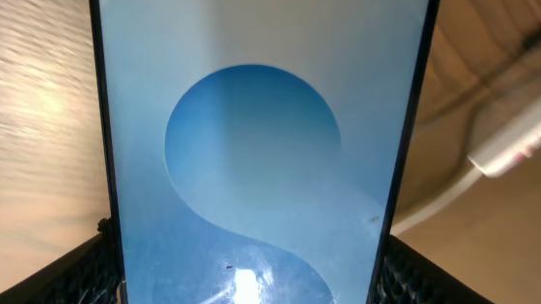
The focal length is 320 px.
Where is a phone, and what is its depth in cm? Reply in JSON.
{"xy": [261, 56], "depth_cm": 7.1}
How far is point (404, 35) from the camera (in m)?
0.069
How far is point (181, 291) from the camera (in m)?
0.092
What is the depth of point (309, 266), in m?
0.088
